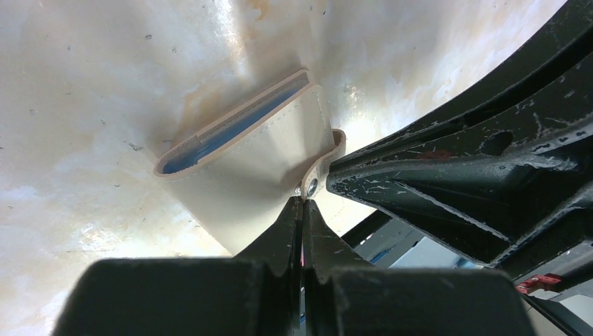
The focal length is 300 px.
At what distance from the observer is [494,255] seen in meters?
0.122

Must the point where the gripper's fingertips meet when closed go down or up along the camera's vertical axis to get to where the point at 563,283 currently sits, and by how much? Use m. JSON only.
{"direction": "down", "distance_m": 0.021}

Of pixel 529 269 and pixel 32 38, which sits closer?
pixel 32 38

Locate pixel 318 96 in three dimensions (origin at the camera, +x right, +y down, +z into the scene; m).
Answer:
(0.007, -0.030, 0.130)

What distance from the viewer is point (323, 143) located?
147mm

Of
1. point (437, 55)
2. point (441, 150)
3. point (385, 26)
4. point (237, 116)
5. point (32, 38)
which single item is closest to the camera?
point (32, 38)

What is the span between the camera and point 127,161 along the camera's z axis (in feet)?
0.373

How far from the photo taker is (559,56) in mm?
85

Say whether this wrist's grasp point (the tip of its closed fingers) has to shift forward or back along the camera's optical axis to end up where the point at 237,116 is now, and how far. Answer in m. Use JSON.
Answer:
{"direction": "back", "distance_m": 0.023}

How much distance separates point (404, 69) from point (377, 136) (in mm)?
46

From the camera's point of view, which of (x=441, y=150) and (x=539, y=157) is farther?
(x=441, y=150)

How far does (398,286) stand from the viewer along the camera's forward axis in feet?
0.105

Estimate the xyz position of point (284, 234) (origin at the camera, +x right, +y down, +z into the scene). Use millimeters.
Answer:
(-6, 21, 98)

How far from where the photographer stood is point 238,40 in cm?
11.2

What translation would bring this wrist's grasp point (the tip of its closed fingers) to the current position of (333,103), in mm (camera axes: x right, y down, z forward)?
(17, -54, 13)

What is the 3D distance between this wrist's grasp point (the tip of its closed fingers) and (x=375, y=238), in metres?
0.194

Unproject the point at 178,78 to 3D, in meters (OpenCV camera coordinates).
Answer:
(-0.044, -0.032, 0.107)

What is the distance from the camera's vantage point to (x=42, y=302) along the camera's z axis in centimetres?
12.8

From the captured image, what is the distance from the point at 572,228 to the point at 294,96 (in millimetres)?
102

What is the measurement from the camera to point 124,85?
98mm

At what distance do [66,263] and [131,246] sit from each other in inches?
0.94

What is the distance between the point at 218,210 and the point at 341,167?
0.195 feet

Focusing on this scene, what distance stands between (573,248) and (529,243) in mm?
18

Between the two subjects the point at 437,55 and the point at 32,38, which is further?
the point at 437,55

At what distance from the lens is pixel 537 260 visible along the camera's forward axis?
0.336 ft

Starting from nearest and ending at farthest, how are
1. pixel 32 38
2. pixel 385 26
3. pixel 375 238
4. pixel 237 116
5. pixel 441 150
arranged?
pixel 32 38 → pixel 441 150 → pixel 237 116 → pixel 385 26 → pixel 375 238

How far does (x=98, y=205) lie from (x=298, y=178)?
84 millimetres
